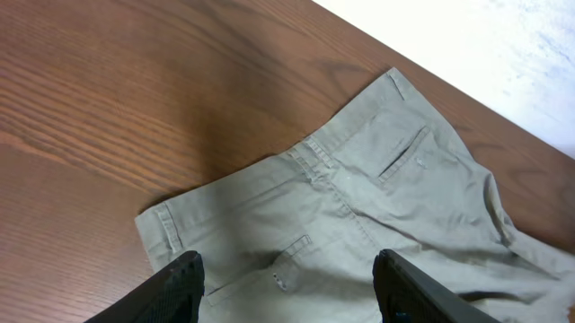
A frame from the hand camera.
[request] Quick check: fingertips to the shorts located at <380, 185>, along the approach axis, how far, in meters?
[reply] 0.290 meters
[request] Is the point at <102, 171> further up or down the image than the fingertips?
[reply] up
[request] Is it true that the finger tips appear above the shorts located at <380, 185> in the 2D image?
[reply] no
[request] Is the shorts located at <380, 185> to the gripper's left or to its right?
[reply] right
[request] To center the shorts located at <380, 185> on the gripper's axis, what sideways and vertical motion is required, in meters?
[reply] right 0.129 meters, down 0.141 meters
